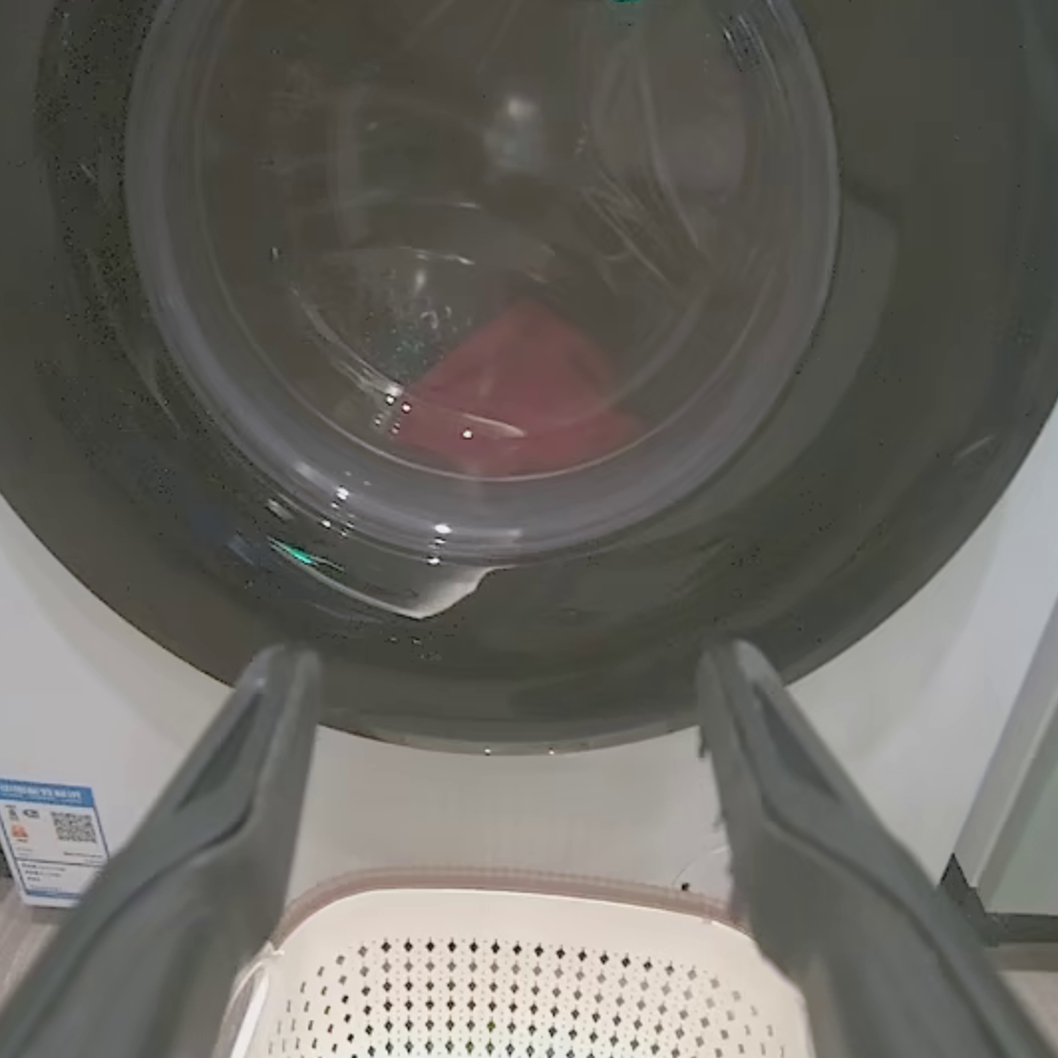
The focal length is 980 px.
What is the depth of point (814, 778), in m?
0.086
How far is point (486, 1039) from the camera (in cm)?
58.9
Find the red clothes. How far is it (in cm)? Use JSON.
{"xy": [508, 392], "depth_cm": 47.2}
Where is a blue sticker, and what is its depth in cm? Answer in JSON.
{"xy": [50, 838], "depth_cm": 62.1}
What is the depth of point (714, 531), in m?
0.453
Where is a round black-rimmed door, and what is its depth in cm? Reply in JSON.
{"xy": [500, 283], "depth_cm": 44.4}
